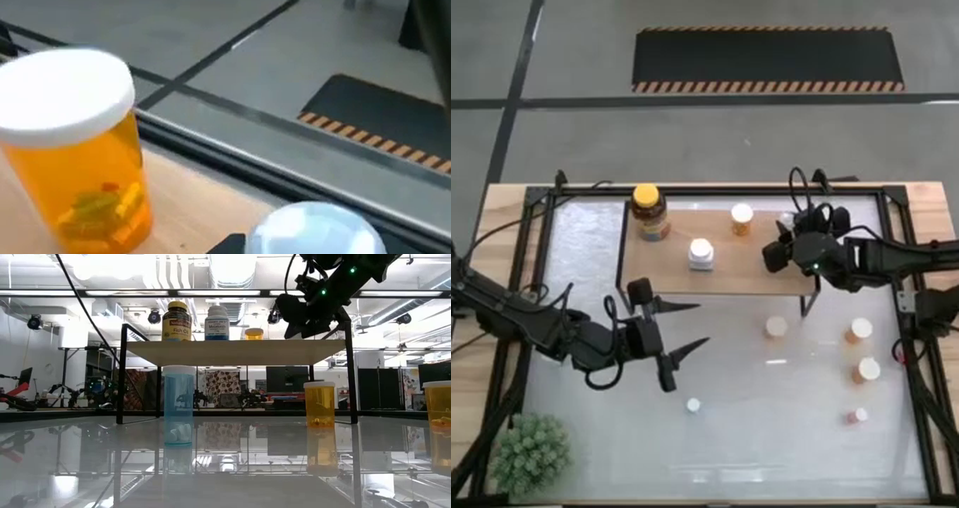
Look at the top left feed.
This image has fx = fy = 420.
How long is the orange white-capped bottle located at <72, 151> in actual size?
7.7 cm

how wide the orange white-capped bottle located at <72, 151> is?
4.4 cm

